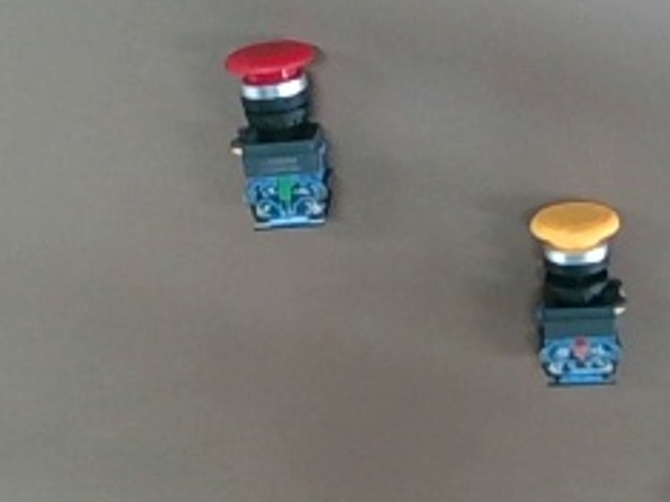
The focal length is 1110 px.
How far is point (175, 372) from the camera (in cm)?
54.9
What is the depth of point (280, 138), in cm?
47.5
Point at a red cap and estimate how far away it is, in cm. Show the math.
Location: (269, 64)
Edge pixels: (226, 62), (309, 62)
Size in pixels = 309 - 226 = 83 px
True size ≈ 3.6 cm
Depth = focal length * true size / size in pixels = 1110 * 3.6 / 83 = 48.1 cm
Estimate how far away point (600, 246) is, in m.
0.482
